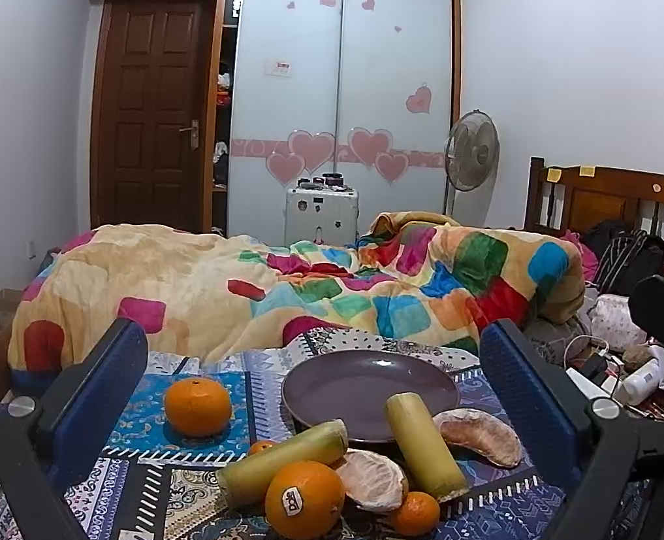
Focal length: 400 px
At what distance from the camera does the empty purple plate near (370, 391) appear?
A. 22.2 cm B. 31.8 cm C. 45.5 cm

C

Work out how far the small tangerine near (416, 513) is from the camera's viewpoint.
A. 5.6 cm B. 51.4 cm C. 11.8 cm D. 24.6 cm

D

The spot at (425, 91) or the colourful blanket near (313, 289): which one is farther away from the camera?
A. the spot at (425, 91) B. the colourful blanket near (313, 289)

A

Need to know how much deeper the spot at (158, 89) is than the spot at (321, 400).
A. 122.9 cm B. 195.8 cm

B

